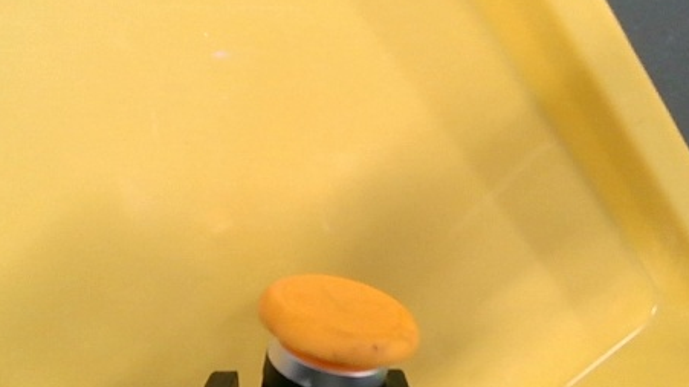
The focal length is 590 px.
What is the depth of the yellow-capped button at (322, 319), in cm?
14.3
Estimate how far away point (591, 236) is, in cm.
21.6
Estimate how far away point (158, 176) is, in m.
0.19
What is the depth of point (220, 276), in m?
0.20
